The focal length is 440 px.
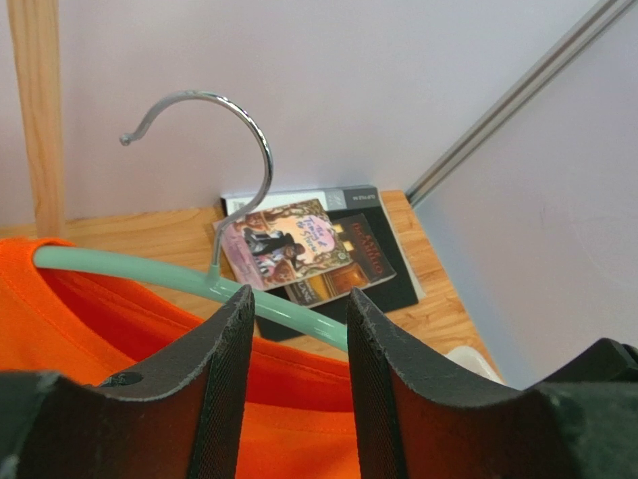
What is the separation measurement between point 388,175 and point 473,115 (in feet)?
0.61

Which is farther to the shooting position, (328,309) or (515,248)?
(515,248)

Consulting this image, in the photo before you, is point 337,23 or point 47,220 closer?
point 47,220

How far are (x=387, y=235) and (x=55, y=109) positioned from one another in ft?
2.03

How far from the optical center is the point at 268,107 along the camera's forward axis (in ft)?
1.83

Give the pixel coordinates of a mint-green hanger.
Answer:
(128, 267)

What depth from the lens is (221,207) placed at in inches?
28.04

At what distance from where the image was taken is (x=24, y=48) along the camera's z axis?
260 mm

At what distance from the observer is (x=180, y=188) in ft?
2.09

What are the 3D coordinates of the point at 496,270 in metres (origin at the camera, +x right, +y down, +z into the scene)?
(0.338, 0.059, 0.846)

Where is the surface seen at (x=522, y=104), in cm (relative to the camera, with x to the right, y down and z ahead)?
(34.7, -23.1, 76.0)

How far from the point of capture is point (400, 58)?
57.3 centimetres

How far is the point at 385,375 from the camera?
0.08m

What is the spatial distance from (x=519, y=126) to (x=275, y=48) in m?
0.50

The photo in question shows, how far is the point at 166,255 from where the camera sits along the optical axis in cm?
63.4

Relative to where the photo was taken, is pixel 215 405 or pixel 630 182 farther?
pixel 630 182

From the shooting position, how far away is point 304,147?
2.196ft

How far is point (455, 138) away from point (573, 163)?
8.17 inches
